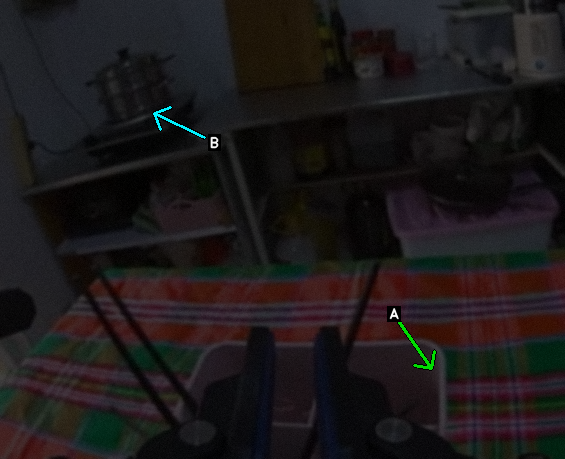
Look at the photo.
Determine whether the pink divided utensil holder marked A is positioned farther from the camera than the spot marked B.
no
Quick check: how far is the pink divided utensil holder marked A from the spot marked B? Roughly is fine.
around 50 inches
